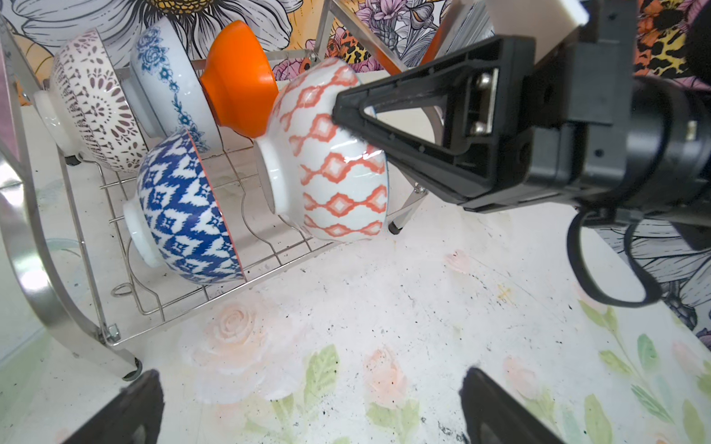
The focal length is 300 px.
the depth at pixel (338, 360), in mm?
Around 296 mm.

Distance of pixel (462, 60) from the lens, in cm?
Around 15.1 cm.

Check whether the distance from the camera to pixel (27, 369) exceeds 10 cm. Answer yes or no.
Yes.

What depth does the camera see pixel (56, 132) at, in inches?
Around 8.0 in.

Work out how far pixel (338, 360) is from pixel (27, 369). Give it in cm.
Around 25.2 cm.

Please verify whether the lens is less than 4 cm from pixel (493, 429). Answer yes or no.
No.

